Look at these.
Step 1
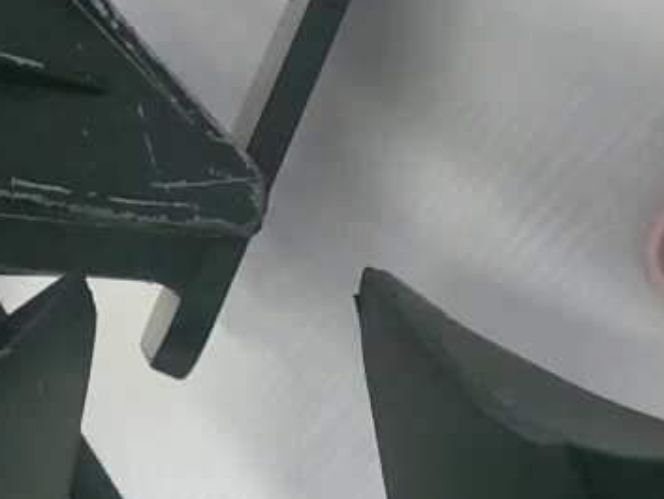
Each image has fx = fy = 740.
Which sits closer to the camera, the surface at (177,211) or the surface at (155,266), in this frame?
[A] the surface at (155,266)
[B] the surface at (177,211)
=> B
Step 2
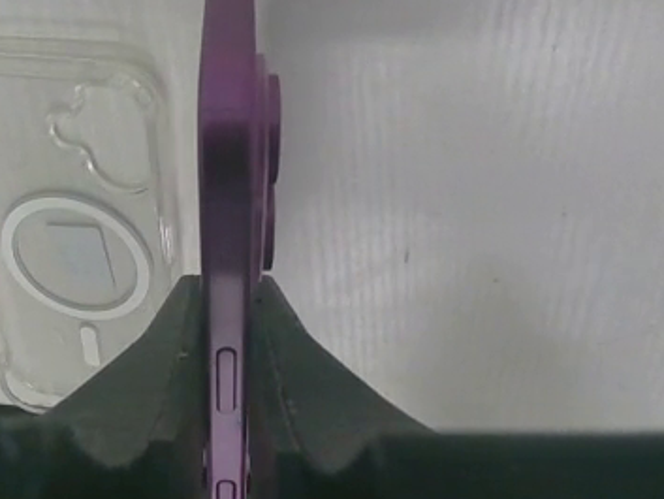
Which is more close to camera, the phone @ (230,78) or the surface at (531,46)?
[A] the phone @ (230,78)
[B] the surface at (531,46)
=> A
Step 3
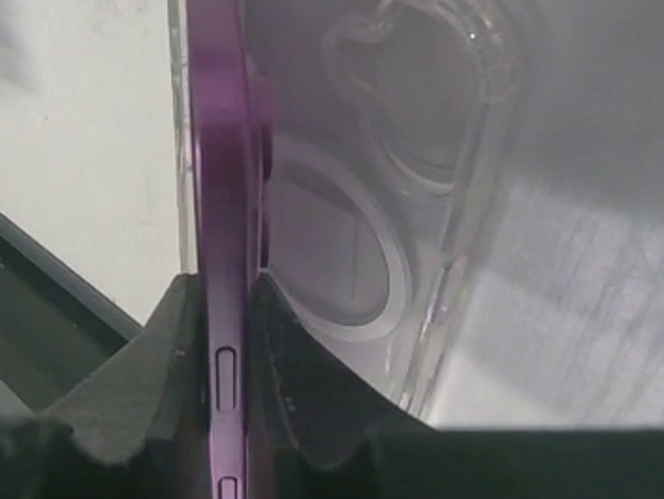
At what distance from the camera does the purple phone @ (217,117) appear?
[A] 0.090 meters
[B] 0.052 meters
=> A
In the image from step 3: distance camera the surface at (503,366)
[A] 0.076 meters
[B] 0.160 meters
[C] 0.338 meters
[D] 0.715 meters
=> B
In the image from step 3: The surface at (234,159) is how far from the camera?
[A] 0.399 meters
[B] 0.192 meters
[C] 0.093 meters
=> C
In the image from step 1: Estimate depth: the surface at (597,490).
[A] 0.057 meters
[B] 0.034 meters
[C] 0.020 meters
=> A
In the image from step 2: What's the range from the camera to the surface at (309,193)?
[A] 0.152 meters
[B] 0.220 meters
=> B
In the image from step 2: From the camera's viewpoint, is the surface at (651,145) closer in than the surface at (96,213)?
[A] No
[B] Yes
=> B
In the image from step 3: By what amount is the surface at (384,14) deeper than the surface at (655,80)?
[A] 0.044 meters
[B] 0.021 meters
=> B
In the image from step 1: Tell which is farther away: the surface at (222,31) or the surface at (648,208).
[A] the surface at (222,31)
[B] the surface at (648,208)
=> A
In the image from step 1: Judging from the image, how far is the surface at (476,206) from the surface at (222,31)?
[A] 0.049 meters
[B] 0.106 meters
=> B
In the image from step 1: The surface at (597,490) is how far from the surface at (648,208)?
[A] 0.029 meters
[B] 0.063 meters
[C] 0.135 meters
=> C
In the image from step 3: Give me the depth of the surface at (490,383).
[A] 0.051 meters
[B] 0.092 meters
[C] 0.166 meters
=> C
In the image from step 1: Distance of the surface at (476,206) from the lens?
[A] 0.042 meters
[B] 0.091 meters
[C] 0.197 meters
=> C
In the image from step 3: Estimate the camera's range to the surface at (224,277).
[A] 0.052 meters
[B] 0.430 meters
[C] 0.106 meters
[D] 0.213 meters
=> C
